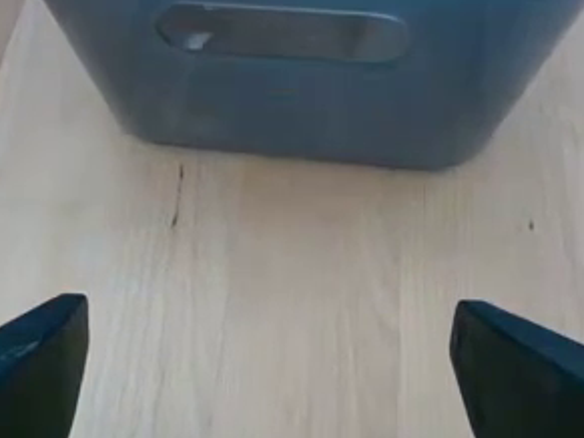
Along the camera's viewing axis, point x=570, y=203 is 19.5 cm out.
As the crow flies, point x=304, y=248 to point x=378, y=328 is 3.0 cm.
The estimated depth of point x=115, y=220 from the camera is 19.2 cm.
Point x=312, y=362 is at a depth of 17.3 cm.
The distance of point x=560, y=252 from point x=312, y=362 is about 7.5 cm.
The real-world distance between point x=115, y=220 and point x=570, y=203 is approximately 13.2 cm.
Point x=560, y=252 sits 18.8 cm from the camera.
